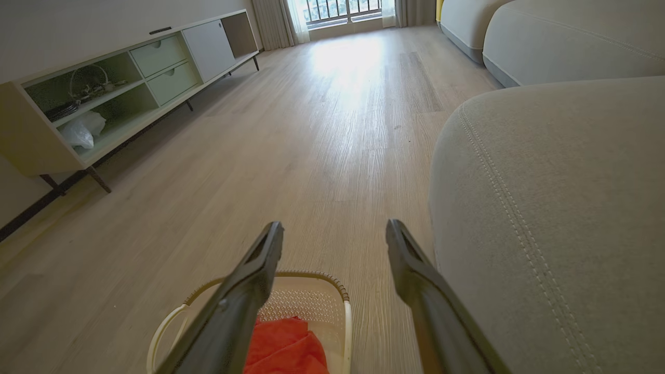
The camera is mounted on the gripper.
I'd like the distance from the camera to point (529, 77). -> about 0.910 m
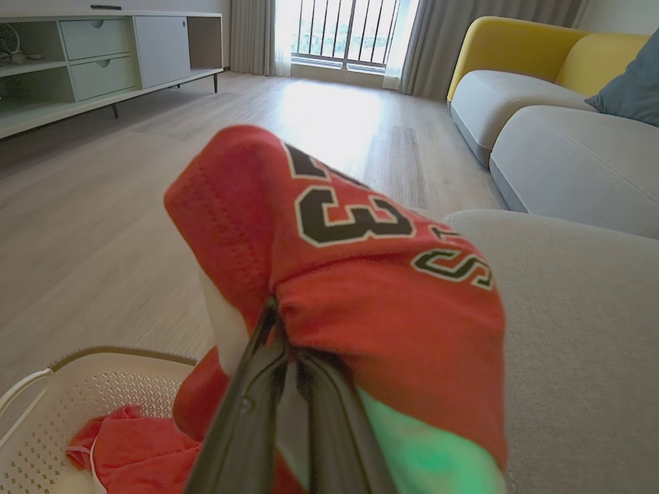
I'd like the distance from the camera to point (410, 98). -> about 3.069 m
